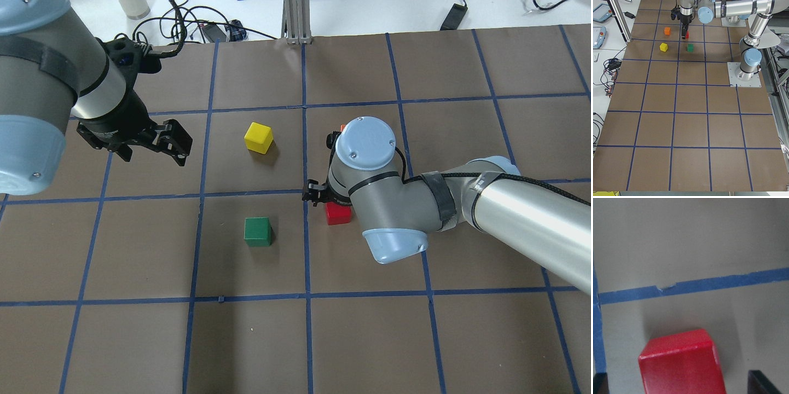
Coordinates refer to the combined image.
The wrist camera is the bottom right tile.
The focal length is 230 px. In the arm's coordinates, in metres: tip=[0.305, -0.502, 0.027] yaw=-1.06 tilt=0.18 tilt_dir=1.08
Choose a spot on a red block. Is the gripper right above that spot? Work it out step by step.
Red block: pixel (682, 372)
Where the gripper would land: (676, 376)
Offset right in the picture ≈ 0.005 m
Offset up in the picture ≈ 0.009 m
Picture right, in the arm's axes = (cos(yaw), sin(yaw)) = (cos(-1.06), sin(-1.06)) = (0.489, -0.872)
Picture up, in the arm's axes = (-sin(yaw), cos(yaw)) = (0.872, 0.489)
Move = offset right × picture right + offset up × picture up = 0.005 × (0.489, -0.872) + 0.009 × (0.872, 0.489) = (0.010, 0.000) m
Target = tip + move = (0.305, -0.502) + (0.010, 0.000) = (0.315, -0.502) m
Length of the move = √(0.010² + 0.000²) = 0.010 m
Lined up (within 0.02 m)? 0.010 < 0.02, so yes
